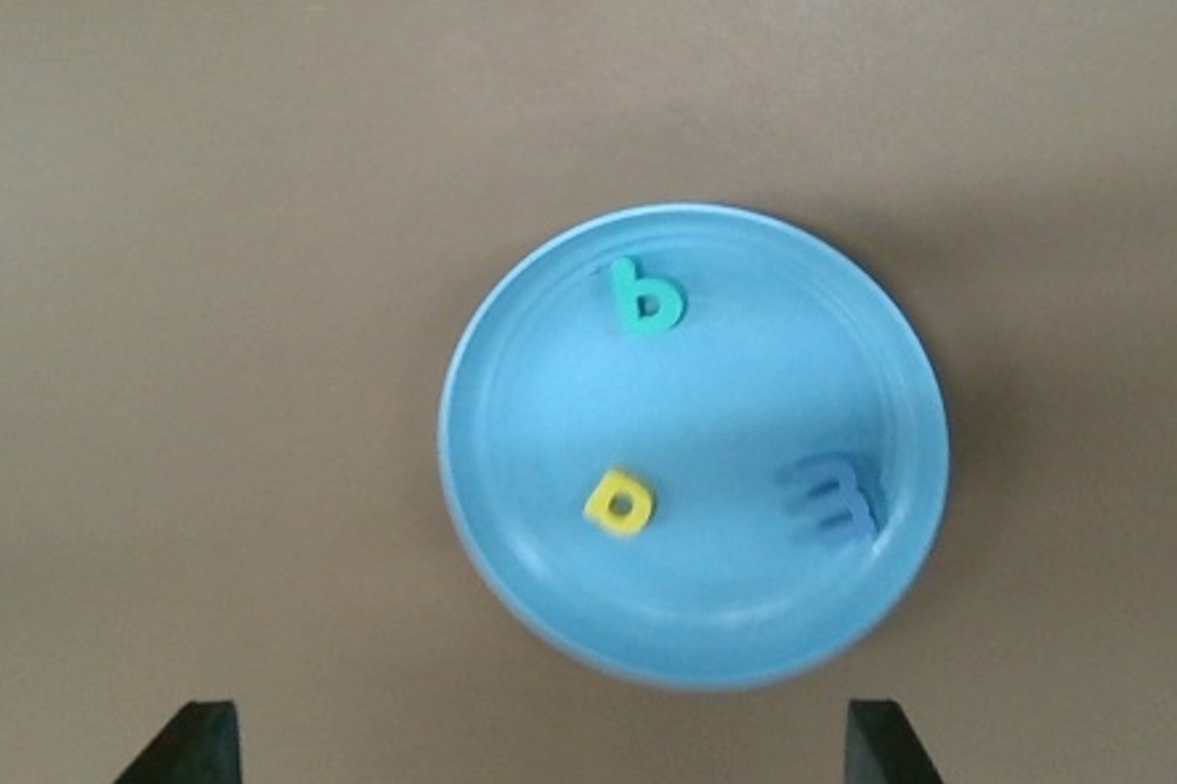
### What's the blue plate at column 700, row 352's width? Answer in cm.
19.5 cm

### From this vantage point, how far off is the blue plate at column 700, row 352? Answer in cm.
40.6 cm

